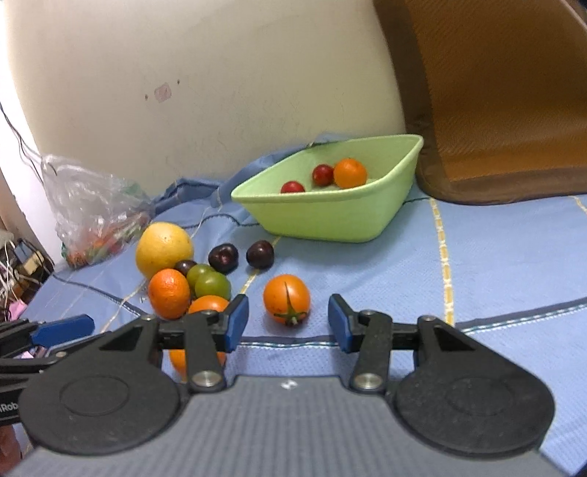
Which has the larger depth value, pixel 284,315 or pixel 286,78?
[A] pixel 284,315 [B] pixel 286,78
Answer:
B
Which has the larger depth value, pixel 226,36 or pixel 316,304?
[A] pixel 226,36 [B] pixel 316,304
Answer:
A
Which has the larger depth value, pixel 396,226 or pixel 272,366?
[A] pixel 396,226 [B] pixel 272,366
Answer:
A
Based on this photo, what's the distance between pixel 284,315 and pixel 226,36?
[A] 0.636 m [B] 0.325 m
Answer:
B
